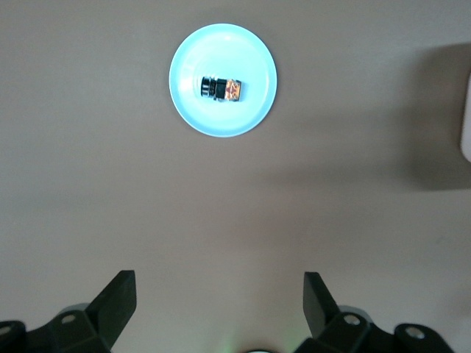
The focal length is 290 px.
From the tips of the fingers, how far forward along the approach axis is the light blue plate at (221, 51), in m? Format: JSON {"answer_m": 0.347}
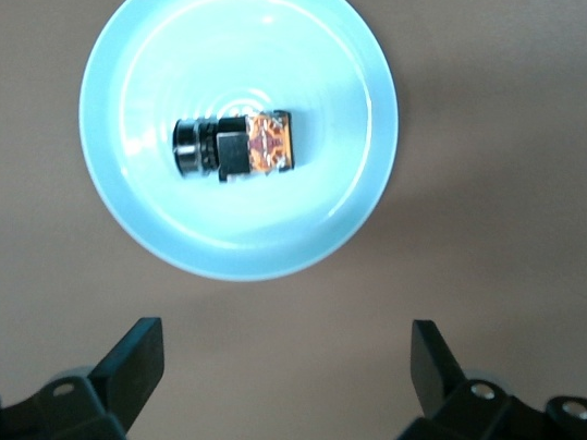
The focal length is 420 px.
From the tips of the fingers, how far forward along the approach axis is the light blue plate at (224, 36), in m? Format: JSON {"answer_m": 0.098}
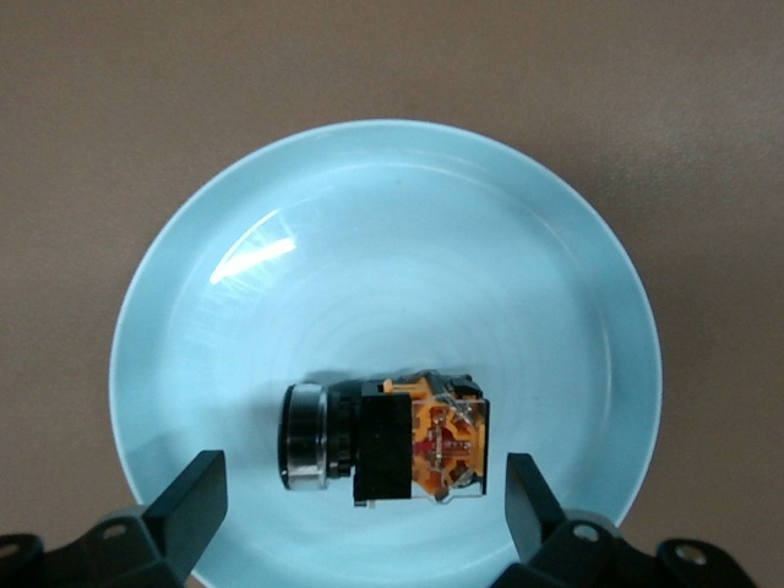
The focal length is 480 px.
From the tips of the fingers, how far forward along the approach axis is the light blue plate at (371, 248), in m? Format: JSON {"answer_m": 0.009}
